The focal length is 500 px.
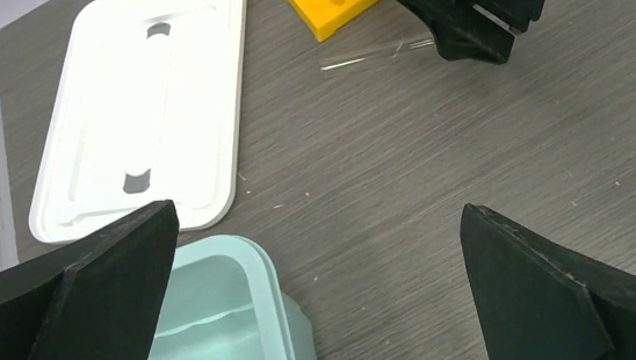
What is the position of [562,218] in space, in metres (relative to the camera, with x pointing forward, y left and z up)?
(0.367, -0.180, -0.028)

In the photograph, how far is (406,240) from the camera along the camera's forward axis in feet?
1.296

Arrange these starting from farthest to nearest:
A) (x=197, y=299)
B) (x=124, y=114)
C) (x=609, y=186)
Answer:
(x=124, y=114), (x=609, y=186), (x=197, y=299)

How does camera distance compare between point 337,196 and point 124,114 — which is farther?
point 124,114

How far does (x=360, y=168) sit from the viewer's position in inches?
16.83

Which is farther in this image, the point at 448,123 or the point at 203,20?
the point at 203,20

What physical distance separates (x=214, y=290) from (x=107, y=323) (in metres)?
0.222

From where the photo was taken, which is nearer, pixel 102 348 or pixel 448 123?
pixel 102 348

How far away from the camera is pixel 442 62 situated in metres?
0.440

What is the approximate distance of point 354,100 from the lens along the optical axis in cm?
45.2

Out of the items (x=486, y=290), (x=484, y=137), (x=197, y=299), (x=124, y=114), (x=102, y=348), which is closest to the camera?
(x=102, y=348)

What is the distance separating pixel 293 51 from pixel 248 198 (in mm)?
154

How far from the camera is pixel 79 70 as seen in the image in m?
0.556

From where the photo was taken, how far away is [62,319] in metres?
0.087

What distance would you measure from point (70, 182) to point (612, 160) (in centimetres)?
48.9

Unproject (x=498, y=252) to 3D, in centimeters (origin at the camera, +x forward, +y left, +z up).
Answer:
(11.7, -4.2, -1.7)

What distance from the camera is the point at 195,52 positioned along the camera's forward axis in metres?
0.522

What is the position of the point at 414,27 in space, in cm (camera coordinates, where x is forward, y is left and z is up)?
(46.0, -9.1, 14.3)

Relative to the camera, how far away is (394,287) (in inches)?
15.20

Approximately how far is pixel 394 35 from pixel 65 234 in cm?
36.5

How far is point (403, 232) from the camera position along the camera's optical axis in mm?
398

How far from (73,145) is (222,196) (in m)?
0.193

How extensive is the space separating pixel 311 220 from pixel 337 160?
5.6cm
